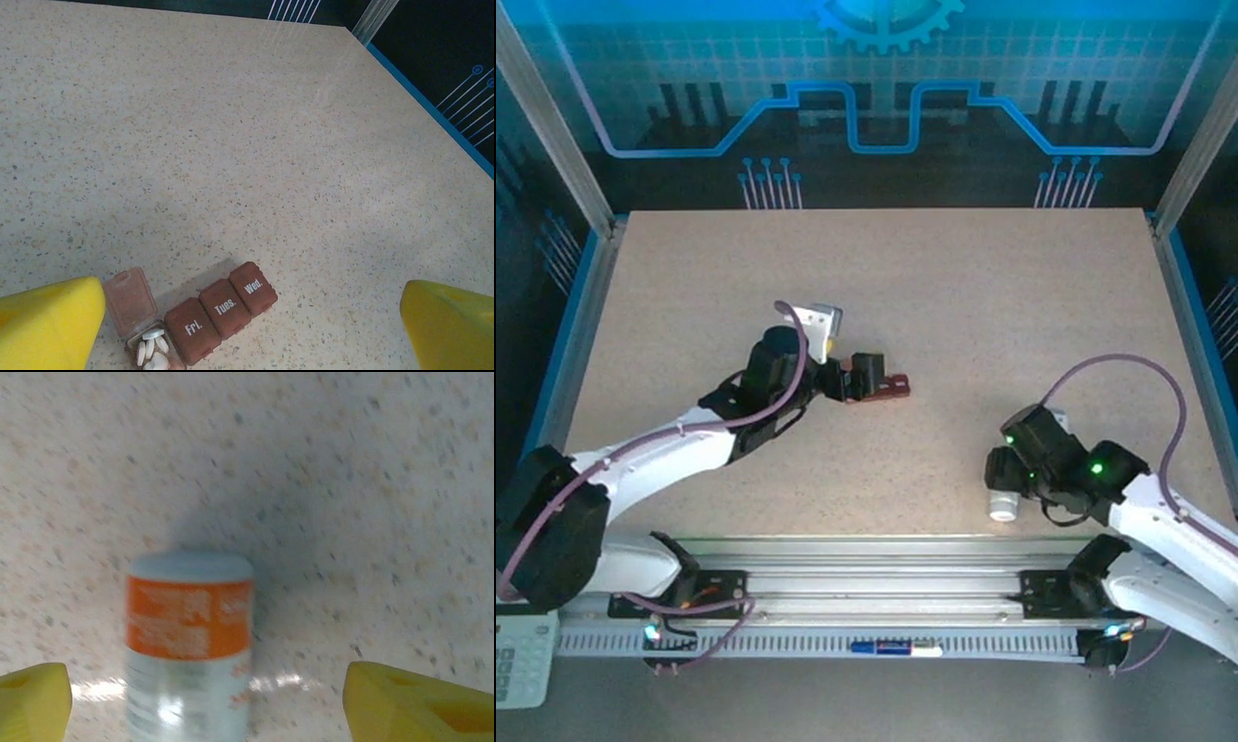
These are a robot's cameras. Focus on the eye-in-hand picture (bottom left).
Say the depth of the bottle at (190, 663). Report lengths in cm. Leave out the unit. 11.7
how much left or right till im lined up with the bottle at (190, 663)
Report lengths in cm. 0.5 to the left
